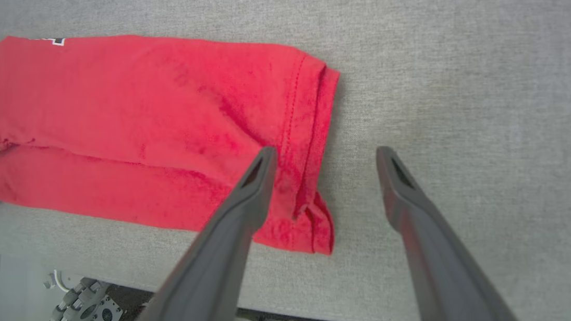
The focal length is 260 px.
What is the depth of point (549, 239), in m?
0.144
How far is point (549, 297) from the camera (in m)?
0.144
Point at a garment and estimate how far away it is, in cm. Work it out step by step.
Position in the image: (135, 117)
Edges: (156, 225), (168, 38)
Size in the image = sqrt((168 - 156)^2 + (225 - 38)^2) = 187 px
Physical size: about 13.5 cm
Distance = focal length * physical size / size in the image = 260 * 13.5 / 187 = 18.8 cm
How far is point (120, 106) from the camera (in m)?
0.179
